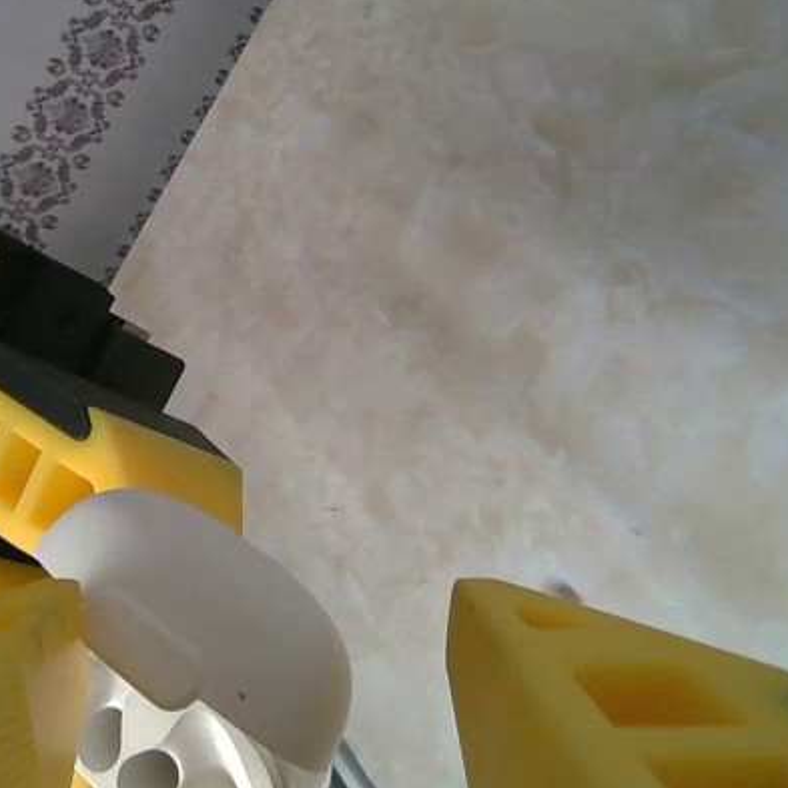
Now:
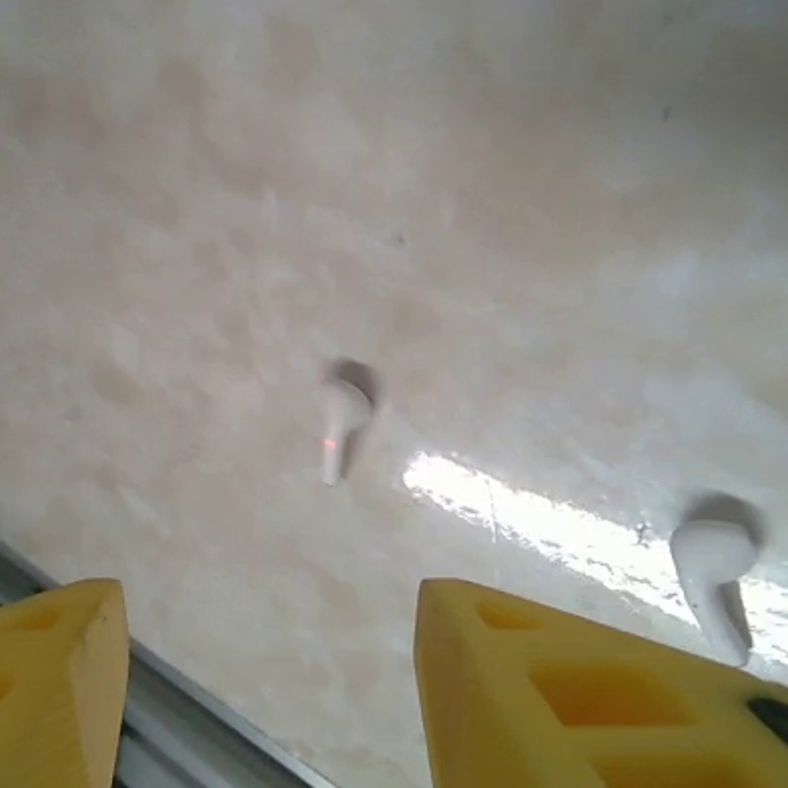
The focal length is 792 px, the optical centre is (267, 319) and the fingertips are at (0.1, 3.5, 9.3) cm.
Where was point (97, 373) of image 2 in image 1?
[370, 494]
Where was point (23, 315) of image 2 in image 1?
[329, 425]
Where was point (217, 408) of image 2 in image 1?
[453, 564]
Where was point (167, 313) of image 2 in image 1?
[445, 485]
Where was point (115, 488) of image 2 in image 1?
[343, 572]
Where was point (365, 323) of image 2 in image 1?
[589, 568]
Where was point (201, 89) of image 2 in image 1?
[542, 365]
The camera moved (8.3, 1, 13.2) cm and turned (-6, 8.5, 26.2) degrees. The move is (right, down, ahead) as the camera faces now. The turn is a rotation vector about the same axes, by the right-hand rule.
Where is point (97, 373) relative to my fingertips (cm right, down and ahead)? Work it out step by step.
Match in image 1: (370, 494)
Lens distortion: small
Without the rotation = (370, 494) rotated by (6, -8.5, -26.2) degrees = (301, 374)
Disparity in x = 301 - 97 = 204 px
Pixels from centre = 301 - 267 = 34 px
Depth = (focal length * move right - pixels from centre * move ahead) / disparity = (792 * 8.3 - 34 * 13.2) / 204 = (6573.6 - 448.8) / 204 = 6124.8 / 204 = 30.0 cm
Right of the camera = (x - centre x) * depth / focal length = (97 - 267) * 30.0 / 792 = -6.4 cm
Down from the camera = (y - centre y) * depth / focal length = (373 - 319) * 30.0 / 792 = 2.0 cm
From the fingertips = (right, down, depth) - fingertips = (-6.4, 2.0, 30.0) - (0.1, 3.5, 9.3) = (-6.5, -1.5, 20.7) cm
Would closing now pinch that exact spot? no
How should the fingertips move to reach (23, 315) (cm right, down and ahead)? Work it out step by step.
Match in image 1: (329, 425)
Lens distortion: small
Without the rotation = (329, 425) rotated by (6, -8.5, -26.2) degrees = (237, 332)
Disparity in x = 237 - 23 = 214 px
Pixels from centre = 237 - 267 = -30 px
Depth = (focal length * move right - pixels from centre * move ahead) / disparity = (792 * 8.3 - (-30) * 13.2) / 214 = (6573.6 - (-396)) / 214 = 6969.6 / 214 = 32.6 cm
Right of the camera = (x - centre x) * depth / focal length = (23 - 267) * 32.6 / 792 = -10.0 cm
Down from the camera = (y - centre y) * depth / focal length = (315 - 319) * 32.6 / 792 = -0.2 cm
From the fingertips = (right, down, depth) - fingertips = (-10.0, -0.2, 32.6) - (0.1, 3.5, 9.3) = (-10.1, -3.7, 23.3) cm
Would closing now pinch that exact spot? no
